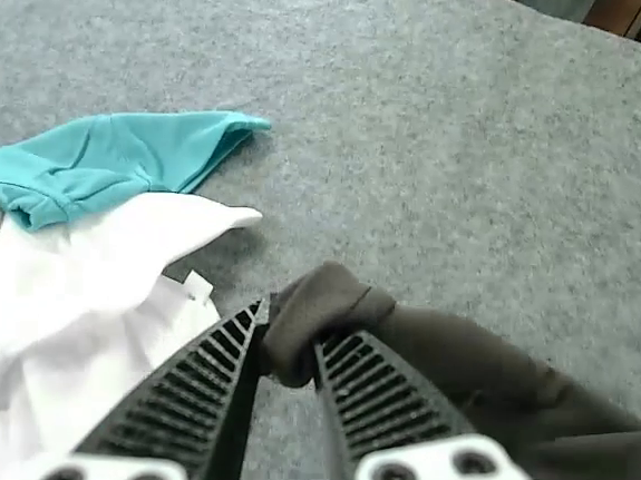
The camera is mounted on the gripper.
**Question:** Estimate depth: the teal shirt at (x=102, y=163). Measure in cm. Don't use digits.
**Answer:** thirty centimetres

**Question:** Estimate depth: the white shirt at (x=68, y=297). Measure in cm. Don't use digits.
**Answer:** twenty-three centimetres

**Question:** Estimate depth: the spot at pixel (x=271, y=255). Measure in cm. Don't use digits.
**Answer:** twenty-eight centimetres

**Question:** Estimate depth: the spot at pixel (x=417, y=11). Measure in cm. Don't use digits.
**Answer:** thirty-eight centimetres

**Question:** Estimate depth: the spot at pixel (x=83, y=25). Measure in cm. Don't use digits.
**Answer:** thirty-eight centimetres

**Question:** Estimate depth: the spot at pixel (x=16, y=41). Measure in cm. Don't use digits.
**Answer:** thirty-seven centimetres

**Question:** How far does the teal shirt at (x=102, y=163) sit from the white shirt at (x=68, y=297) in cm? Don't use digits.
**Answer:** ten centimetres

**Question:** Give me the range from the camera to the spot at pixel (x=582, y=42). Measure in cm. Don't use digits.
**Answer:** thirty-six centimetres

